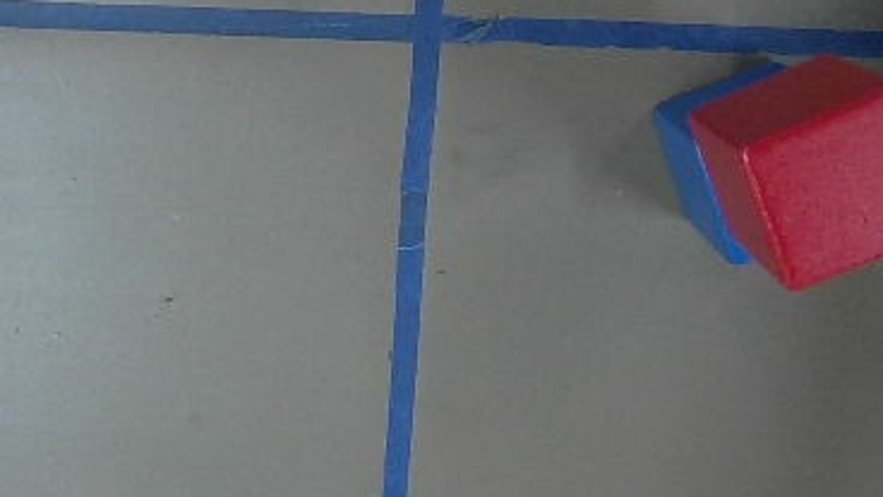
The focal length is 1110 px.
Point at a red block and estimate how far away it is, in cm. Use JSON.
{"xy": [817, 159], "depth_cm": 31.8}
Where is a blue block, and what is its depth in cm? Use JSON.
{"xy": [673, 118], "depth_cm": 39.1}
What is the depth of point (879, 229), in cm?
32.3
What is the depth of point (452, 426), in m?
0.45
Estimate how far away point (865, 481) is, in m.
0.46
